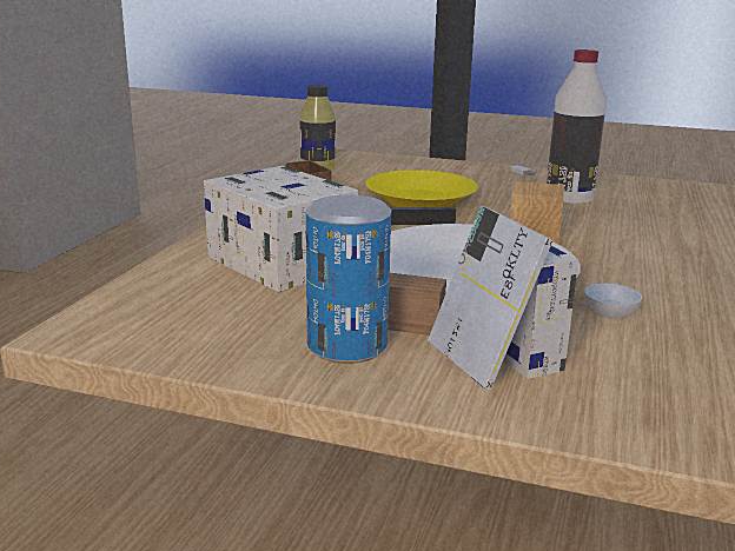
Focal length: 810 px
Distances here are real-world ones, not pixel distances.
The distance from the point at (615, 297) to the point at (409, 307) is 20.9 cm.
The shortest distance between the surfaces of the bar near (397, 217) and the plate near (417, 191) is 1.9 cm.
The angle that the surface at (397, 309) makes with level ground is 90°.
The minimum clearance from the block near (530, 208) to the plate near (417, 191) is 7.2 cm.
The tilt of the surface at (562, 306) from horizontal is 90°.
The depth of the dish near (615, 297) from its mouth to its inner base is 1.4 cm.
